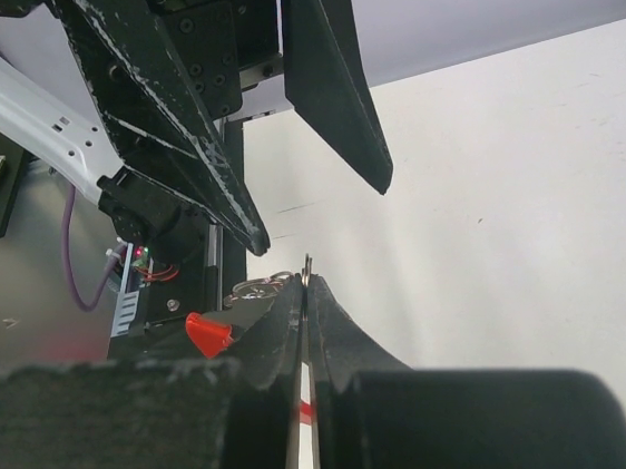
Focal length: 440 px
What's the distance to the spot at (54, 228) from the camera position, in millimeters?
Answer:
641
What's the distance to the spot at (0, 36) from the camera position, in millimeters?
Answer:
617
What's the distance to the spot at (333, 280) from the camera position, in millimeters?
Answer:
478
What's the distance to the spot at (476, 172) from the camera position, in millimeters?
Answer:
523
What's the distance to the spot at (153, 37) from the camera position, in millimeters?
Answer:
130
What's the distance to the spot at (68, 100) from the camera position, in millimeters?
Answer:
705
